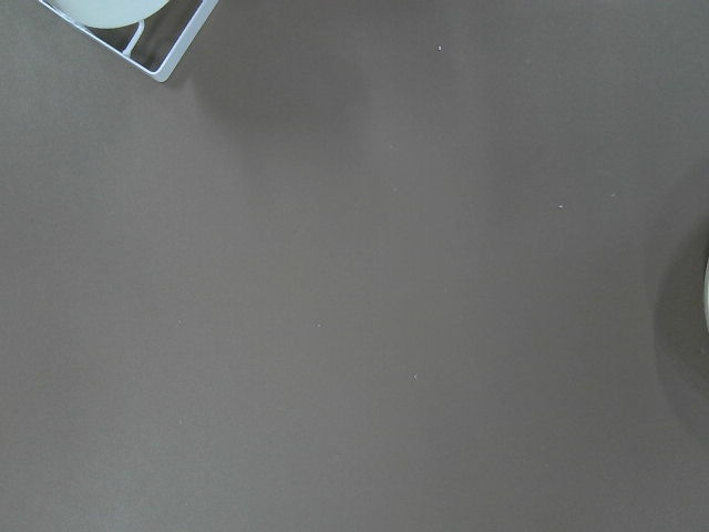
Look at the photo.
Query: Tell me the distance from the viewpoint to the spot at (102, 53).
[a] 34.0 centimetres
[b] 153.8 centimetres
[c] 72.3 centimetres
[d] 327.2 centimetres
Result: a
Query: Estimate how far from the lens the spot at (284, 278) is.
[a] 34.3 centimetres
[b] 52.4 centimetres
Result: a
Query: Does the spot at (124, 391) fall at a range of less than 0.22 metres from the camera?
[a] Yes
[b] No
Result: b
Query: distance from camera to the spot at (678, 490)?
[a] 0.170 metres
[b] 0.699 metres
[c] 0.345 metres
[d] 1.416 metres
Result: c
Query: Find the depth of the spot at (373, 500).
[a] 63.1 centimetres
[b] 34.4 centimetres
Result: b
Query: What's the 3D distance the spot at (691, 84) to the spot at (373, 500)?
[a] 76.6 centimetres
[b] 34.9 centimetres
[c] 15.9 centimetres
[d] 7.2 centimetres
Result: b
